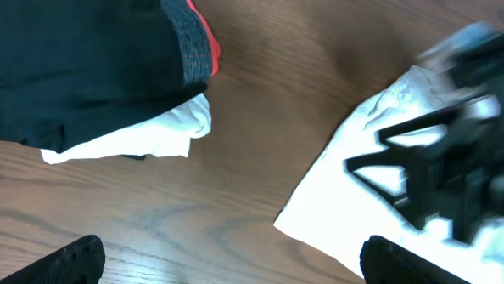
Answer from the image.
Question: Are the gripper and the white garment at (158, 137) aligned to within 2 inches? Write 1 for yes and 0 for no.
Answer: 0

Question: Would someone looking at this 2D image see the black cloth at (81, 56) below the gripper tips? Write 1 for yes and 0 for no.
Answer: 0

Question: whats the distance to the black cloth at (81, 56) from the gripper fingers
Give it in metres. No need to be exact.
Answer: 0.26

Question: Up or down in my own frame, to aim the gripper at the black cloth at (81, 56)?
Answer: up

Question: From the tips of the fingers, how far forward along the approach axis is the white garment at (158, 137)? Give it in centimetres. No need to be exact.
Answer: 23

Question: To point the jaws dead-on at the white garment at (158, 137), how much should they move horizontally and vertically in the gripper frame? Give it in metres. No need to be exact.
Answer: 0.09 left / 0.05 down

